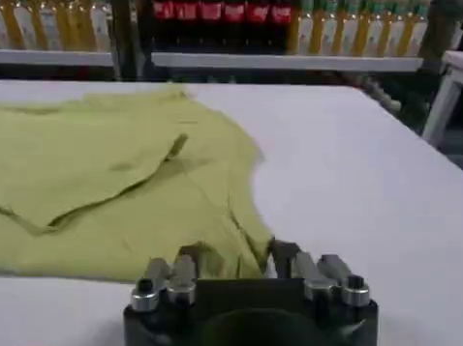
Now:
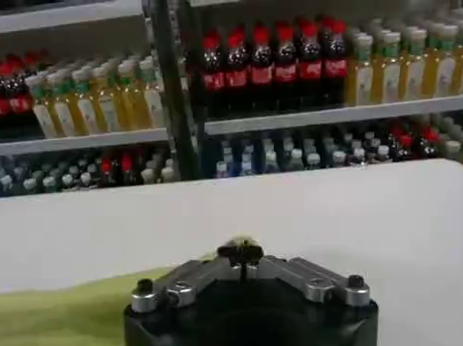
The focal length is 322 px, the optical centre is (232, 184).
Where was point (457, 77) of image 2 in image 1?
[383, 40]
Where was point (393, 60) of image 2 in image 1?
[332, 15]
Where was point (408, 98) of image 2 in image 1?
[341, 53]
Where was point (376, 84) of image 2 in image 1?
[315, 36]
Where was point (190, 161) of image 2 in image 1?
hidden
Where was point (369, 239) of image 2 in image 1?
[276, 127]
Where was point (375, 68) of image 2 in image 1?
[315, 20]
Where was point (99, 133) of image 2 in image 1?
[38, 50]
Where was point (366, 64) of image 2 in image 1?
[308, 15]
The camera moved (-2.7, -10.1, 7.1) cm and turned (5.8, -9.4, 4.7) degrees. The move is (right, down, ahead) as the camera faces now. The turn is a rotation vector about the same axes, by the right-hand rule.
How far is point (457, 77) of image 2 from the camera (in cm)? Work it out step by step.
Same point in image 1: (383, 40)
Lens distortion: small
With the camera's turn undone = (383, 40) rotated by (-5.8, 9.4, -4.7) degrees = (433, 52)
Shift in y = 52 - 77 = -25 px
Pixels from centre = 52 - 184 = -132 px
Depth = (focal length * move down - pixels from centre * move ahead) / shift = (322 * (-10.1) - (-132) * 7.1) / (-25) = (-3252.2 - (-937.2)) / (-25) = -2315 / (-25) = 92.6 cm
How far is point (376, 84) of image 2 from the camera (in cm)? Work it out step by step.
Same point in image 1: (315, 36)
Lens distortion: small
With the camera's turn undone = (315, 36) rotated by (-5.8, 9.4, -4.7) degrees = (358, 59)
Shift in y = 59 - 84 = -25 px
Pixels from centre = 59 - 184 = -125 px
Depth = (focal length * move down - pixels from centre * move ahead) / shift = (322 * (-10.1) - (-125) * 7.1) / (-25) = (-3252.2 - (-887.5)) / (-25) = -2364.7 / (-25) = 94.6 cm
